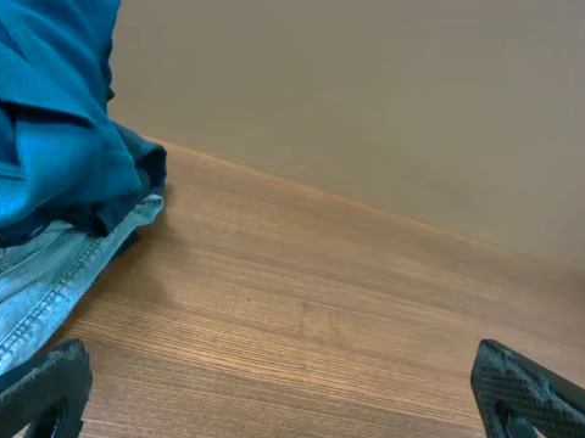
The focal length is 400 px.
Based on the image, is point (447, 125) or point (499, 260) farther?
point (499, 260)

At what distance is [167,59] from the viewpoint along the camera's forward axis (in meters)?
0.537

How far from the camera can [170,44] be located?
1.729ft

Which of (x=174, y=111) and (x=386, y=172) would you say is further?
(x=386, y=172)

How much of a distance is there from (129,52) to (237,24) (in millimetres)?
153

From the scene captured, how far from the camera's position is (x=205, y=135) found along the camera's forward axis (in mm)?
597

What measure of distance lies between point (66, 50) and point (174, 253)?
7.96 inches

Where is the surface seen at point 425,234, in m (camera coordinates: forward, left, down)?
(0.632, -0.211, 0.024)

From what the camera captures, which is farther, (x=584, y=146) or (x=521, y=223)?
(x=521, y=223)

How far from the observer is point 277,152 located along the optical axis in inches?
24.05

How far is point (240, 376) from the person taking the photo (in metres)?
0.294

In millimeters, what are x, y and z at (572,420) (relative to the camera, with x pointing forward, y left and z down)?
(65, -45, 33)

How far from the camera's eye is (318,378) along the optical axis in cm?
31.6

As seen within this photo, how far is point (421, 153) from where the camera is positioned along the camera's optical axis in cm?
61.1

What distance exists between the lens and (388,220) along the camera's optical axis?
62.8cm

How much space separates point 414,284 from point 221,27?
0.414m

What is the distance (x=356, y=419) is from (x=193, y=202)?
30.1 centimetres

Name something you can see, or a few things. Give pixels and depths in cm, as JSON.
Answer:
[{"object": "blue garment", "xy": [3, 110], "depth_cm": 19.9}]
